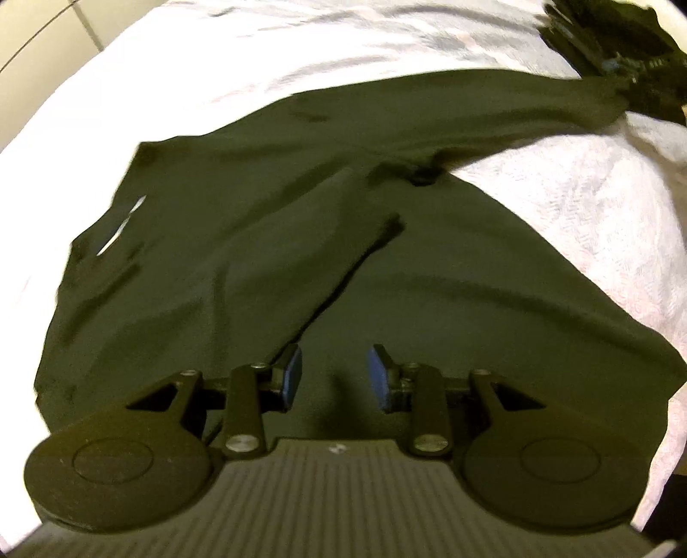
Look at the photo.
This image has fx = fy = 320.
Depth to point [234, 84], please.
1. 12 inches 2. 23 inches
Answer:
1
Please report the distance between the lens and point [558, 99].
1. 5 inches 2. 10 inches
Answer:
2
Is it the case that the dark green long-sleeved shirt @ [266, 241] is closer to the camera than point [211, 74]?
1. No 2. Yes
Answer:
2
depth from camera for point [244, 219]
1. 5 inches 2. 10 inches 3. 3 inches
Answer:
2
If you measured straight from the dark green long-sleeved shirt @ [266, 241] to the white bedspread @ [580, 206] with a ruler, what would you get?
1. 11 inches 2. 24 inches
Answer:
1
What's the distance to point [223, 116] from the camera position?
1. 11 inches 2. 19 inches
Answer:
1
